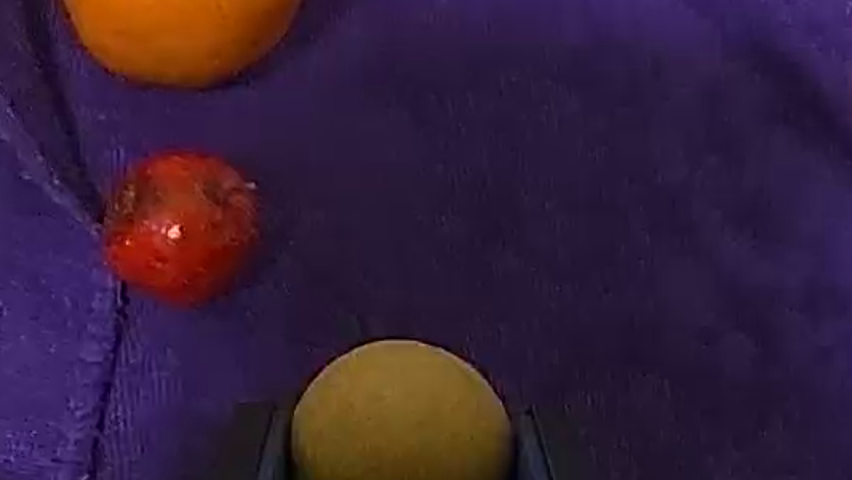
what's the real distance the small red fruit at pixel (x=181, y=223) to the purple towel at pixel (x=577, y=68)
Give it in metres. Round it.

approximately 0.10 m

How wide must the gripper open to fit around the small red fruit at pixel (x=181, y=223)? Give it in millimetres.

approximately 23 mm

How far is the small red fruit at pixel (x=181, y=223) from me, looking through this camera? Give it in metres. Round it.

approximately 0.14 m

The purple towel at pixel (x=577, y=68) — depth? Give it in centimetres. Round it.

approximately 21 cm

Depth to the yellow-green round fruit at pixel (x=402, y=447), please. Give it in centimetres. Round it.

approximately 11 cm

